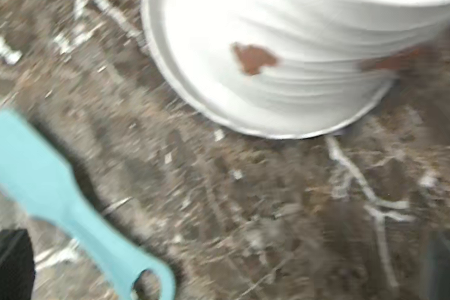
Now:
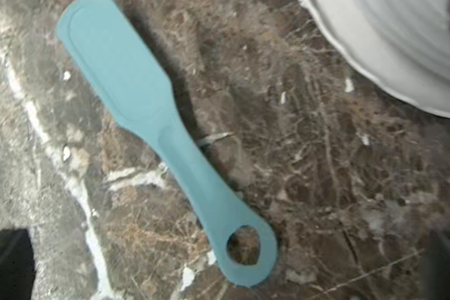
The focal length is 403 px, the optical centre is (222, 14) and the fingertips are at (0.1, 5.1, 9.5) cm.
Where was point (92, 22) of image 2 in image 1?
out of view
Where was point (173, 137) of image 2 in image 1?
[77, 213]
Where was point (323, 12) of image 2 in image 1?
[186, 82]
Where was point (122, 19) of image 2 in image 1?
[24, 127]
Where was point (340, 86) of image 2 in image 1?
[212, 137]
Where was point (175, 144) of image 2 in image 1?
[80, 219]
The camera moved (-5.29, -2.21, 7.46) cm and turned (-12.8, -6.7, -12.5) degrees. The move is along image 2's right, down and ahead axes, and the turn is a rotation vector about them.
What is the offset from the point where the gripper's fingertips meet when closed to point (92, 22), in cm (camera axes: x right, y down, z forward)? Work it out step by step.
Match in image 1: out of view, so can't triangulate
Estimated depth ≈ 22.4 cm
Right of the camera = (x - centre x) * depth / focal length = (92 - 222) * 22.4 / 403 = -7.2 cm
Down from the camera = (y - centre y) * depth / focal length = (22 - 14) * 22.4 / 403 = 0.4 cm
From the fingertips = (right, down, depth) - fingertips = (-7.2, 0.4, 22.4) - (0.1, 5.1, 9.5) = (-7.3, -4.7, 12.9) cm
Would the fingertips close on that exact spot? no
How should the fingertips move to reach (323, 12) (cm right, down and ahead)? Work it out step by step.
Match in image 1: (186, 82)
Lens distortion: small
Without the rotation = (186, 82) rotated by (12.8, 6.7, 12.5) degrees = (229, -12)
Disparity in x = 229 - 323 = -94 px
Pixels from centre = 229 - 222 = 7 px
Depth = (focal length * move right - pixels from centre * move ahead) / disparity = (403 * (-5.29) - 7 * 7.46) / (-94) = (-2131.87 - 52.22) / (-94) = -2184.09 / (-94) = 23.2 cm
Right of the camera = (x - centre x) * depth / focal length = (323 - 222) * 23.2 / 403 = 5.8 cm
Down from the camera = (y - centre y) * depth / focal length = (12 - 14) * 23.2 / 403 = -0.1 cm
From the fingertips = (right, down, depth) - fingertips = (5.8, -0.1, 23.2) - (0.1, 5.1, 9.5) = (5.7, -5.2, 13.7) cm
Would the fingertips close on that exact spot? no
